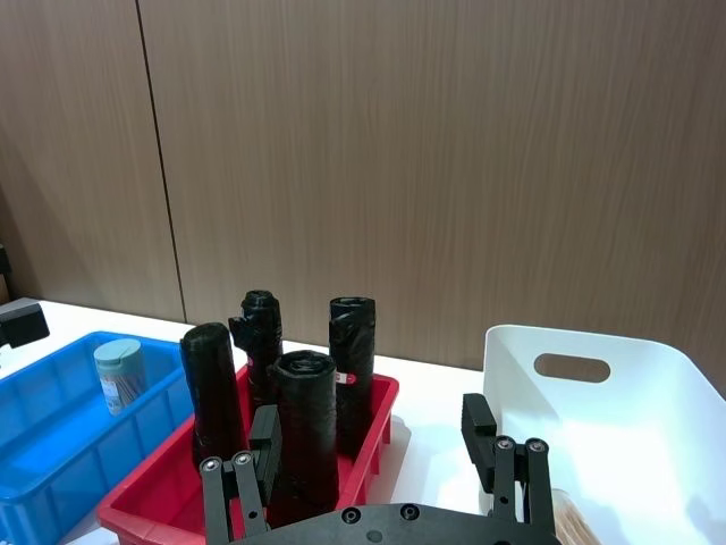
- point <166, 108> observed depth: 0.635m.
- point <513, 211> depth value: 0.538m.
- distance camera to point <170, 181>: 0.673m.
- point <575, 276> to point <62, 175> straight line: 0.789m.
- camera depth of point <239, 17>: 0.565m.
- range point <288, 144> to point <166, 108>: 0.195m.
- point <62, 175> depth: 0.726m.
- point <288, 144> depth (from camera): 0.600m.
